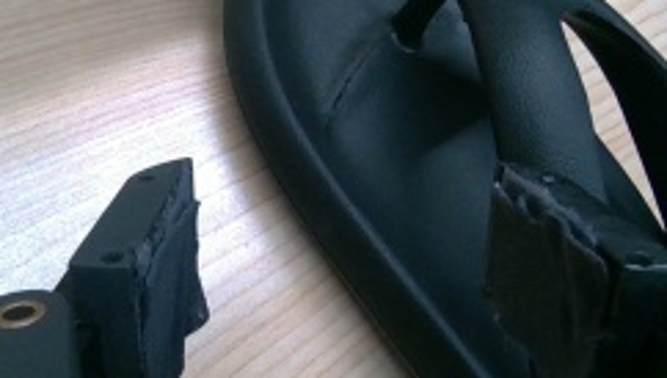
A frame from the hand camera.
sensor-to-point at column 547, row 48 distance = 16.6 centimeters
sensor-to-point at column 657, row 315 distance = 7.6 centimeters
d_depth(the point at column 260, row 67, the point at column 549, row 252) = 9.0 centimeters
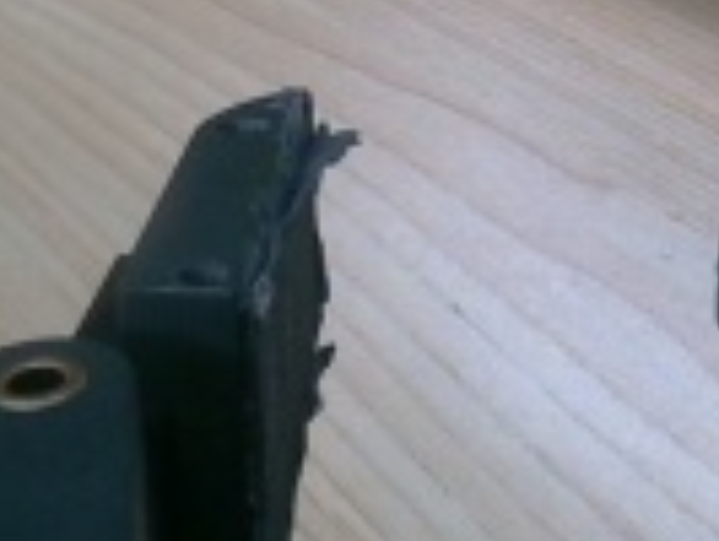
sensor-to-point at column 467, row 484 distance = 19.2 centimeters
sensor-to-point at column 116, row 451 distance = 6.6 centimeters
d_depth(the point at column 94, row 192, the point at column 656, row 170) = 4.3 centimeters
